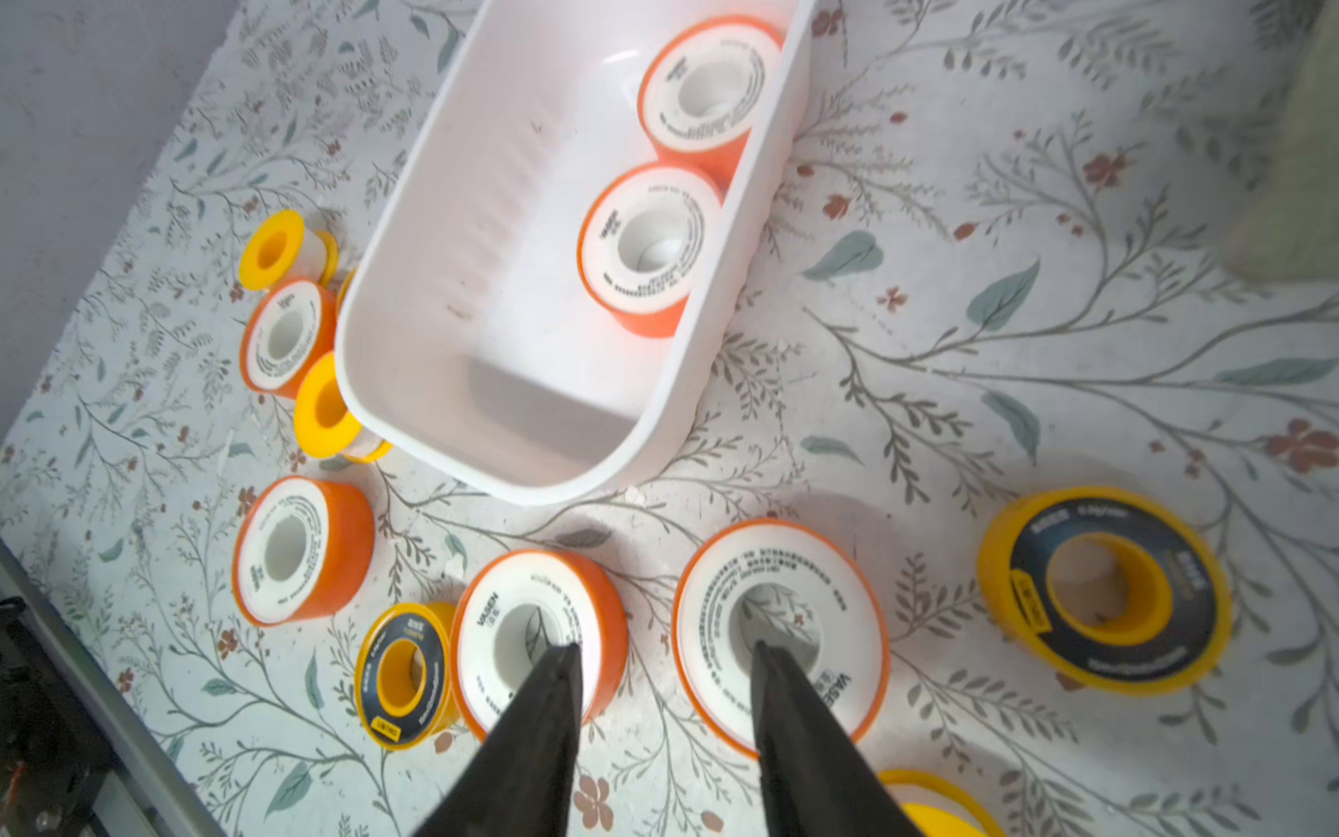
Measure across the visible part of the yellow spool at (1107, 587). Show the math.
Physical span: about 5.4 cm
Endpoints: (1053, 665), (1163, 508)
Span in pixels = sqrt((1163 - 1053)^2 + (665 - 508)^2) = 192 px
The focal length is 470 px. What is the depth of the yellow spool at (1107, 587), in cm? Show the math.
Depth = focal length * physical span / span in pixels = 470 * 5.4 / 192 = 13.2 cm
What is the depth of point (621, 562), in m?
0.21
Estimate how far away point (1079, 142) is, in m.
0.18
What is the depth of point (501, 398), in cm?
24.6
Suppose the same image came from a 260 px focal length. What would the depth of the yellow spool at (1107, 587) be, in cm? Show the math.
Depth = focal length * physical span / span in pixels = 260 * 5.4 / 192 = 7.3 cm
